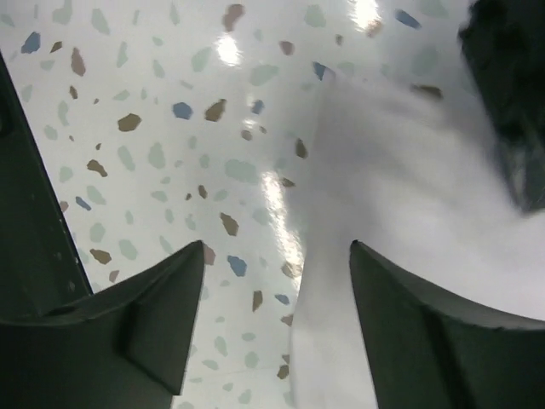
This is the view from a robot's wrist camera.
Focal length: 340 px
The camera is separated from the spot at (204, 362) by 27.6 centimeters.
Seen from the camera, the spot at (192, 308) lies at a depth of 13.0 centimeters.
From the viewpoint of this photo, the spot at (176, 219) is 25.8 centimeters away.
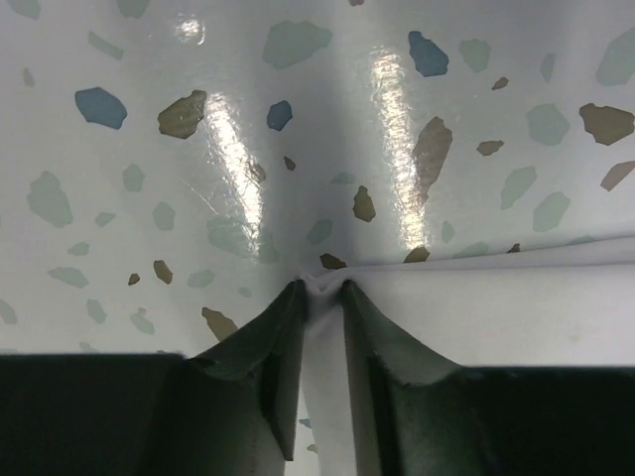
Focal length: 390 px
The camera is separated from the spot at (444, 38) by 11.6 centimeters.
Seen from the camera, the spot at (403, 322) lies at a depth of 15.6 centimeters.
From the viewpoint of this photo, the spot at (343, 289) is 14.5 centimeters away.
